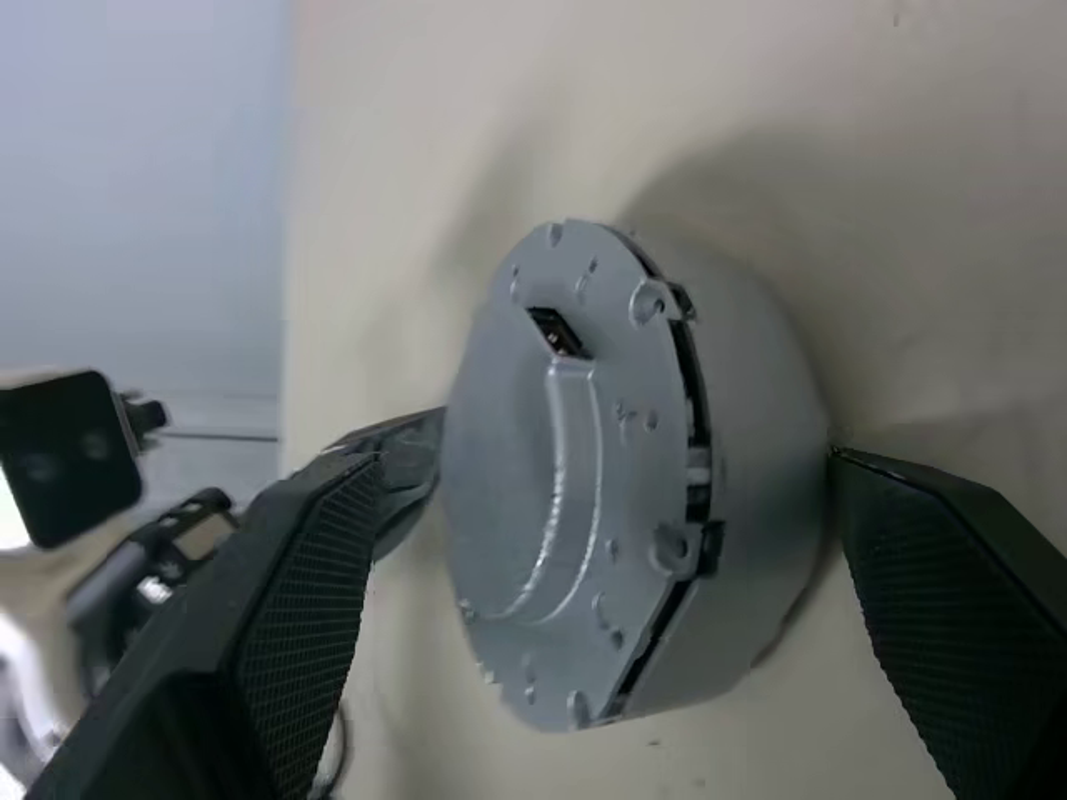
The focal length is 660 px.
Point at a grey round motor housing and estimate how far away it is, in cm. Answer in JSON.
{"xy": [636, 450], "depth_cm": 9.1}
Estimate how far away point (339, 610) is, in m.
0.08
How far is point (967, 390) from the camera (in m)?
0.09
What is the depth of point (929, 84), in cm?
9.7
